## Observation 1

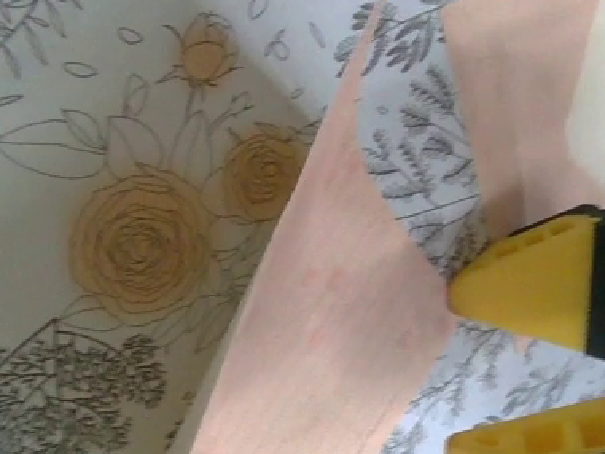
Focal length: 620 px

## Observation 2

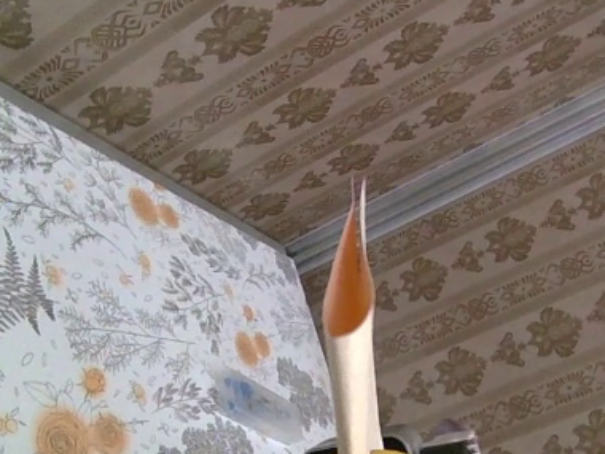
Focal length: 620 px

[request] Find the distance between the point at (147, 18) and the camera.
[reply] 52.9 centimeters
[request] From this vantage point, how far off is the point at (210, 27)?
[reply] 55.9 centimeters
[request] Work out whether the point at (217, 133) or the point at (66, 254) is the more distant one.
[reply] the point at (217, 133)
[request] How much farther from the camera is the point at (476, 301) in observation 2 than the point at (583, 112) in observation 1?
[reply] 55.4 centimeters
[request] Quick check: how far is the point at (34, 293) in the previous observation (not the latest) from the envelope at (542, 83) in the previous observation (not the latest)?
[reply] 21.7 centimeters
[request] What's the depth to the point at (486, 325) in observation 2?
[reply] 82.6 centimeters
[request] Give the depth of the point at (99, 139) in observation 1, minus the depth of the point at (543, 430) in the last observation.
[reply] -59.0 centimeters
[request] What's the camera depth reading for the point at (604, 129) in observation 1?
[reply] 30.1 centimeters
